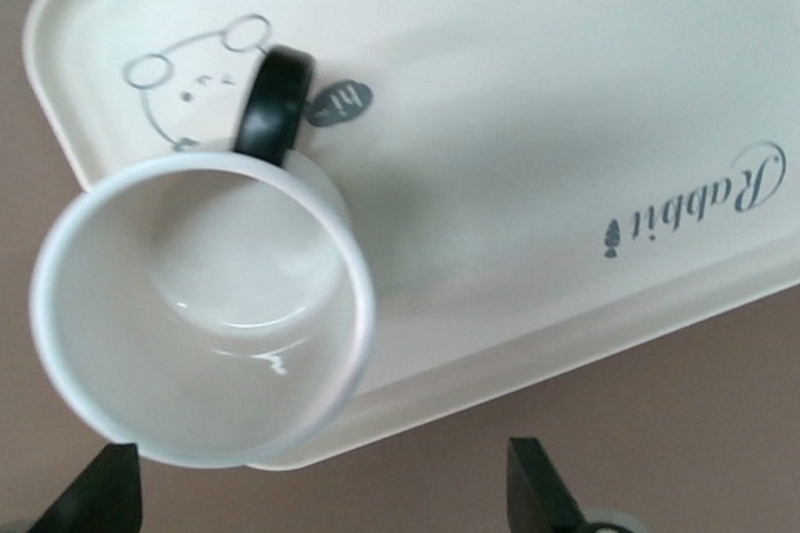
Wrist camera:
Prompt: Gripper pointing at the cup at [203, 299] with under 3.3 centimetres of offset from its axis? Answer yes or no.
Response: No

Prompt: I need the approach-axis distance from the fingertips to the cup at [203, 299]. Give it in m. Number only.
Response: 0.101

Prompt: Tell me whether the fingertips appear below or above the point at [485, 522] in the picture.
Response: Above

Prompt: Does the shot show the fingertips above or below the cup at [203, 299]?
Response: Below

